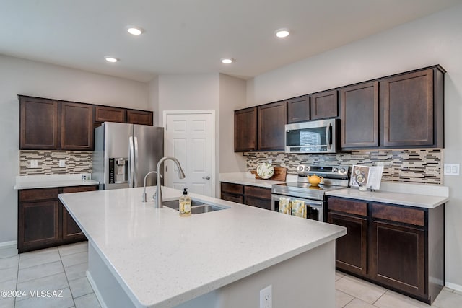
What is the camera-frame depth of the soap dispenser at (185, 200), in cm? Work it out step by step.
Edge pixels: (185, 188), (185, 216)
Actual size across the line of sight ≈ 19.2 cm
Size in the image = 216 - 188 = 28 px
Focal length ≈ 250 px
Distance from the camera = focal length × actual size / size in the image = 250 × 19.2 / 28 = 171.4 cm
